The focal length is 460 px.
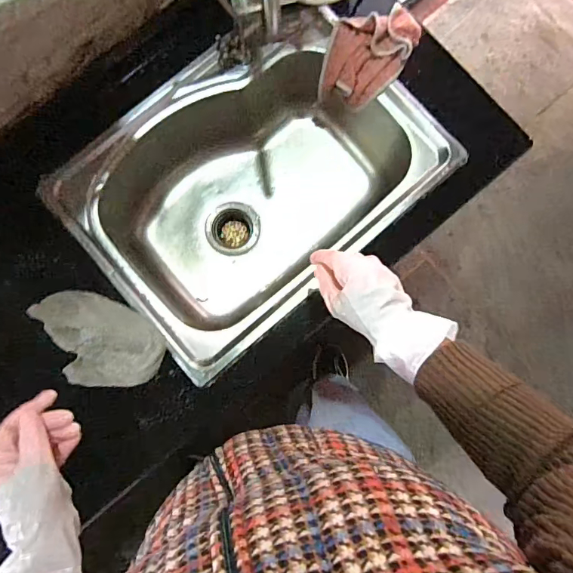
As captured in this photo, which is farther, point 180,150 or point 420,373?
point 180,150

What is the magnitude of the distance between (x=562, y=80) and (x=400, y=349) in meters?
1.52

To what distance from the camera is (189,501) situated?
0.39m

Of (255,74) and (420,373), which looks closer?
(420,373)

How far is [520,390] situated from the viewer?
0.42m

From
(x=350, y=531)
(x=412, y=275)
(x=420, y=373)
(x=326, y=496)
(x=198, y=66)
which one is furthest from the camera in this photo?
(x=412, y=275)

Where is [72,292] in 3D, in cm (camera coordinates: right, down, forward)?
(-32.8, 0.9, 68.8)

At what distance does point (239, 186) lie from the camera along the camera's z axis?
3.065 ft

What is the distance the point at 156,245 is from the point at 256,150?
285mm

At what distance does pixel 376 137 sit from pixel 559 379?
1.13m

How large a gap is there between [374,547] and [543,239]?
1.55 meters

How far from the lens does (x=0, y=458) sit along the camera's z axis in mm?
431

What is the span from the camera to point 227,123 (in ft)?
2.88

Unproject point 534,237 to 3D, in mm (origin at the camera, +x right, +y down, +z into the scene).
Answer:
(815, -161, 1533)

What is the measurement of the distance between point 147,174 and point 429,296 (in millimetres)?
999

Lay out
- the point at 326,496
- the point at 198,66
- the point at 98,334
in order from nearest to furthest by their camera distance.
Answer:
1. the point at 326,496
2. the point at 98,334
3. the point at 198,66

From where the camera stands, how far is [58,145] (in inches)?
30.88

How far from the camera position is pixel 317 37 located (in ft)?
2.60

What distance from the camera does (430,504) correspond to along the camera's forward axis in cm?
28.0

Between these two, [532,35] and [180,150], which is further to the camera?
[532,35]

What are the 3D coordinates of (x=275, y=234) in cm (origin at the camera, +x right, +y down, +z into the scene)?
(-2.2, -10.7, 93.5)

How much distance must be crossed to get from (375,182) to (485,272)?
29.83 inches

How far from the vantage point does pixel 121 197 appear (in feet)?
2.63
